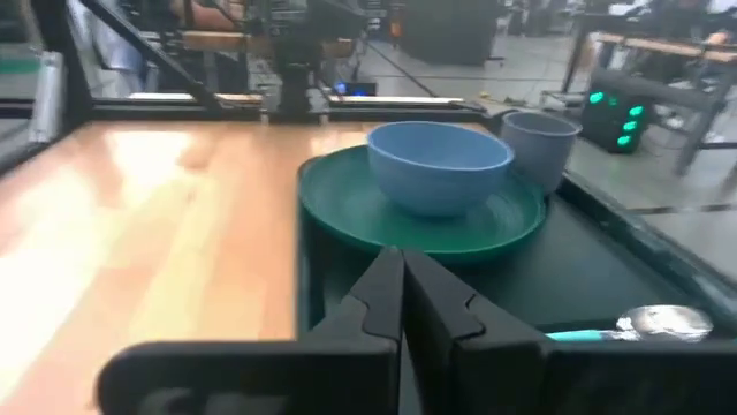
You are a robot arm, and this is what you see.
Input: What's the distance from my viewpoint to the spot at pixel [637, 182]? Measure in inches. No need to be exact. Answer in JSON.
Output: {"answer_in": 100}
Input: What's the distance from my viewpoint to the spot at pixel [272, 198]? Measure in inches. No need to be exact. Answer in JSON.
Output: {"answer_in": 17}
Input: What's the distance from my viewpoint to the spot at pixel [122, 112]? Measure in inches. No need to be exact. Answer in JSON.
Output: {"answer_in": 25}
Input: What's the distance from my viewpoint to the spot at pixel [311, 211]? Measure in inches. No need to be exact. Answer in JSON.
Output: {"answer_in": 13}
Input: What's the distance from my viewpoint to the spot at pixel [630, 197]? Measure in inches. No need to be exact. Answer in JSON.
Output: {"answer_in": 92}
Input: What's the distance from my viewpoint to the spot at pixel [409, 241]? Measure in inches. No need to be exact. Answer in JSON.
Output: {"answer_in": 14}
